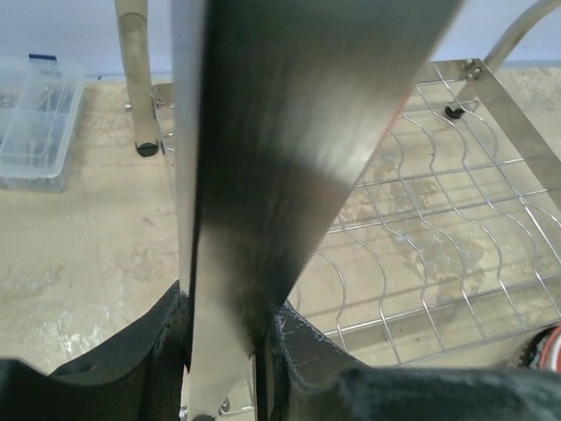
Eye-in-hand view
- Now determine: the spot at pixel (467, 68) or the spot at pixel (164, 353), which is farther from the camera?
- the spot at pixel (467, 68)
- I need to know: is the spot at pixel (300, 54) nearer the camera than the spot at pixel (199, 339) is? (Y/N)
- Y
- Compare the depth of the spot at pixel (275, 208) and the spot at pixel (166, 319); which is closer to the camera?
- the spot at pixel (275, 208)
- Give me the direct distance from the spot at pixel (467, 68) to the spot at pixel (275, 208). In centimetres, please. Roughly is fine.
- 60 cm
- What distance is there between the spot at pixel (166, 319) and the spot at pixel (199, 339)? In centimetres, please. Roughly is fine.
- 1 cm
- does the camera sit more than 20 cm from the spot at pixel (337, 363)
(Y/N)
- N
